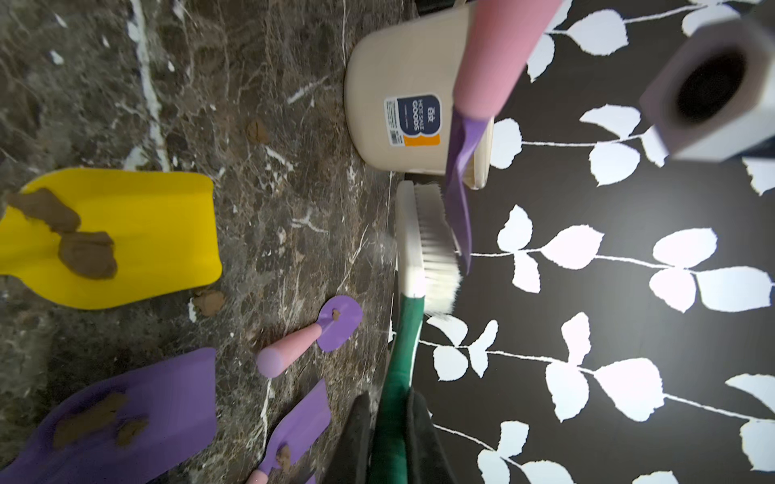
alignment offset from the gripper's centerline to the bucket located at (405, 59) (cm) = right by 2, up by 13
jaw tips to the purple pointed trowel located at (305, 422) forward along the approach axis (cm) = 14
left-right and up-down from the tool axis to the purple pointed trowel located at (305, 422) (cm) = left by 10, down by 23
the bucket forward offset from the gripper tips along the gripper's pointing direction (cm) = 30
